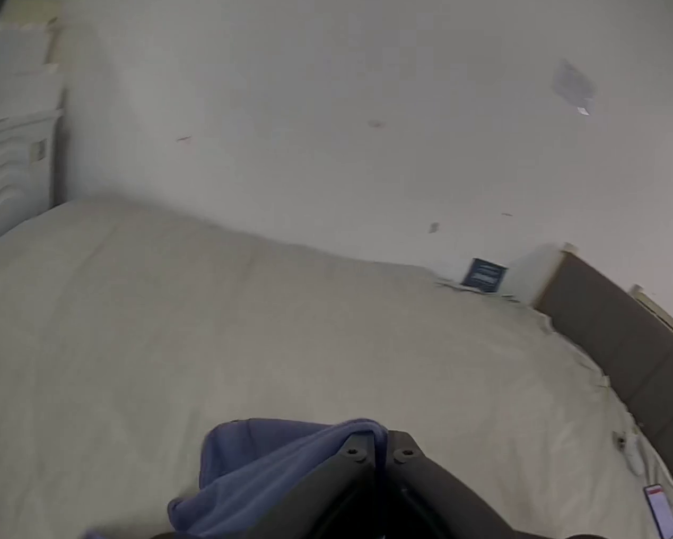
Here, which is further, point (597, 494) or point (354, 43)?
point (354, 43)

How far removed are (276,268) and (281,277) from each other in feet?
0.175

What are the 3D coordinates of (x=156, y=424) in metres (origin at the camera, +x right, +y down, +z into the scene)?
(-0.258, 0.202, 0.336)

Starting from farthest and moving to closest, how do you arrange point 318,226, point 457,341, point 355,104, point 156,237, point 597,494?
point 318,226 → point 355,104 → point 156,237 → point 457,341 → point 597,494

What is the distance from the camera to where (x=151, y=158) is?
0.971 meters

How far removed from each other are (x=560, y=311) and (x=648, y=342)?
1.397 feet

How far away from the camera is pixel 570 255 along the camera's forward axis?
1.001m

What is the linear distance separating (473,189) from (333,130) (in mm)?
550

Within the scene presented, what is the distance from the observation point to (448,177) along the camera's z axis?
1010 millimetres

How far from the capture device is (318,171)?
1008 mm

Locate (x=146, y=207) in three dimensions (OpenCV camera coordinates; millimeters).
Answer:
(-710, -241, 980)

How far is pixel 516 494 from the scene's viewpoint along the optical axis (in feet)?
1.111

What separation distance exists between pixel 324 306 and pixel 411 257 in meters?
0.546

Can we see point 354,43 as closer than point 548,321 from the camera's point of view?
Yes

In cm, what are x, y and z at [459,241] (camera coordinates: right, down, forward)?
(47.7, -11.7, 111.5)

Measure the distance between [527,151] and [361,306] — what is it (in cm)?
88.0

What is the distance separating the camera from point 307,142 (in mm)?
966

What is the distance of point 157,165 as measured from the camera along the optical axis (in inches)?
38.63

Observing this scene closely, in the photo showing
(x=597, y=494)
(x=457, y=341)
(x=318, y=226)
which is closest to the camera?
(x=597, y=494)

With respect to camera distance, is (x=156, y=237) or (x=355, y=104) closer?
(x=156, y=237)

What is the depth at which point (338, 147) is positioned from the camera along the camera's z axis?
973 millimetres

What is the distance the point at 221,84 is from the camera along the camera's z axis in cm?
87.5

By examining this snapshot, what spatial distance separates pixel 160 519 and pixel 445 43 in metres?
1.319
